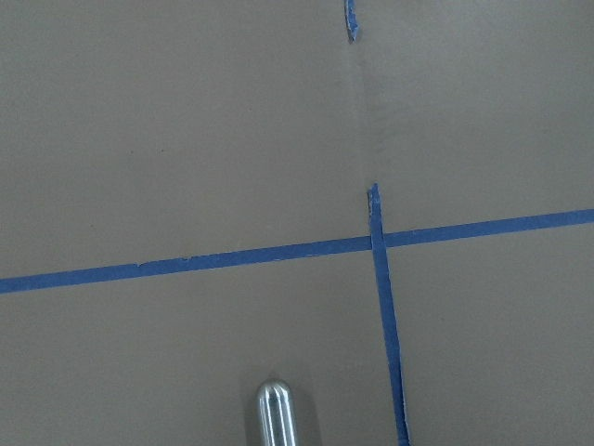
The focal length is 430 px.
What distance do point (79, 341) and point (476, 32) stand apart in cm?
35.8

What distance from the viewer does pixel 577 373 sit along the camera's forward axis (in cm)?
30.1

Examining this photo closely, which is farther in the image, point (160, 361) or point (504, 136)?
point (504, 136)

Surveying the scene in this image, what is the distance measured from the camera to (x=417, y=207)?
1.007 ft

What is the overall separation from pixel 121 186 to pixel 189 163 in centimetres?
5.0

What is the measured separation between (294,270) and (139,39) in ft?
0.655

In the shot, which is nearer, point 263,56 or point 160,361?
point 160,361

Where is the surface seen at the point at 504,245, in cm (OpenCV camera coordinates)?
(14.7, 1.4, 30.7)

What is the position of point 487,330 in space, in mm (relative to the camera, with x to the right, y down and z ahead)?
(133, 73, 301)

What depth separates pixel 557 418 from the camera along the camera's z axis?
0.298m

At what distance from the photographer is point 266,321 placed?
0.974 ft

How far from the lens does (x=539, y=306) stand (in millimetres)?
304

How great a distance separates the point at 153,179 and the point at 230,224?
0.205 feet

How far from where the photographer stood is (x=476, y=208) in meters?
0.308

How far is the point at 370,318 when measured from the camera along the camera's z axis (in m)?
0.299

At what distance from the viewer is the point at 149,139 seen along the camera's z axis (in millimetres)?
305

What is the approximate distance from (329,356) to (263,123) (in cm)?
17.0

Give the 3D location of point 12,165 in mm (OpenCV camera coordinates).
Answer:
(-199, -42, 300)

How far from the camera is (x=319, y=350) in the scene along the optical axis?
0.296 m

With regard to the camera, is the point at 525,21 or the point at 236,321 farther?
the point at 525,21

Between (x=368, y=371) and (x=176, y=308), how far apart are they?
0.454 ft
